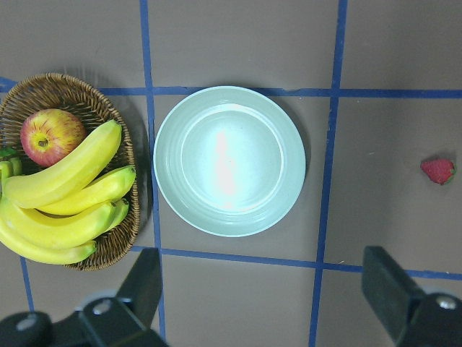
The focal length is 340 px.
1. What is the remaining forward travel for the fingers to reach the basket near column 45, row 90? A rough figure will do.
The gripper's remaining advance to be level with the basket near column 45, row 90 is 0.30 m.
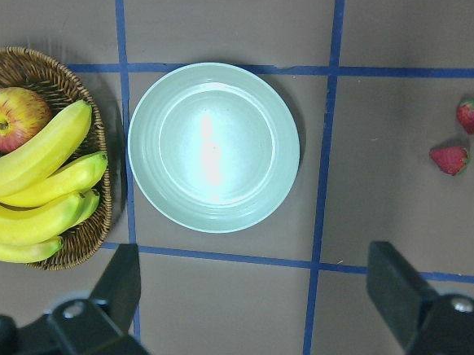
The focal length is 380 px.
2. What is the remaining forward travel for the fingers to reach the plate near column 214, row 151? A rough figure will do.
The gripper's remaining advance to be level with the plate near column 214, row 151 is 0.29 m.
